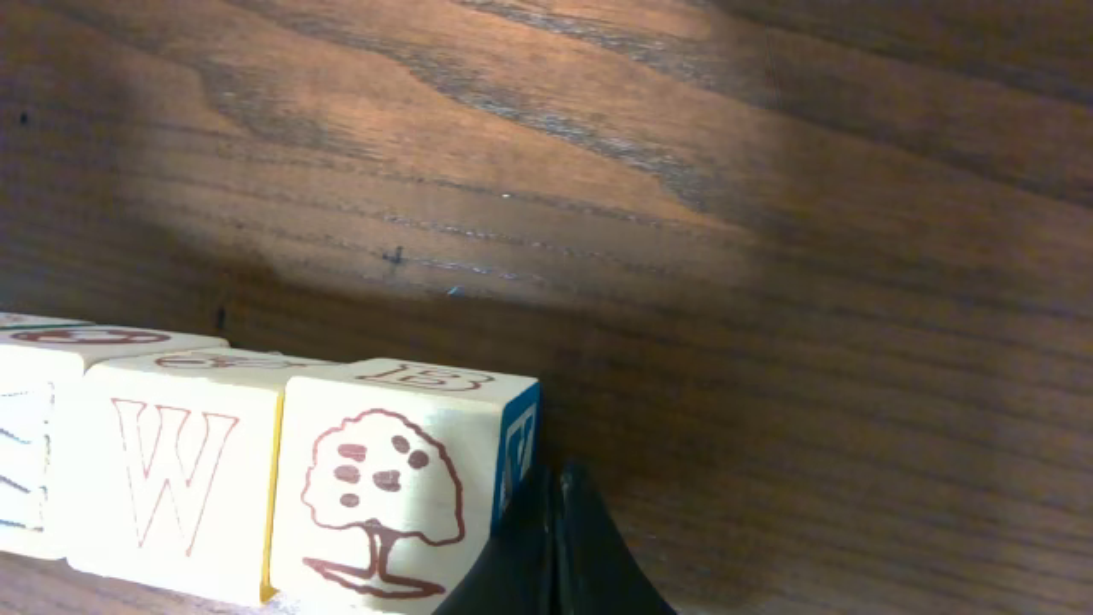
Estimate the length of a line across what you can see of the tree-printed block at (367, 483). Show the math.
Actual size ≈ 3.0 cm
Endpoints: (279, 474), (507, 499)
Size in pixels = sqrt((507 - 279)^2 + (499 - 474)^2) = 229 px
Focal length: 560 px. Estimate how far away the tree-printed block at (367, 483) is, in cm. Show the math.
Depth = focal length * actual size / size in pixels = 560 * 3.0 / 229 = 7.3 cm
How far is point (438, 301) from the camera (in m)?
0.102
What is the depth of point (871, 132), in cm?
9.1
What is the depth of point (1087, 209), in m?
0.087
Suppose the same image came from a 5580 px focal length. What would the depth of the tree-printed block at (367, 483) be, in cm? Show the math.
Depth = focal length * actual size / size in pixels = 5580 * 3.0 / 229 = 73.1 cm
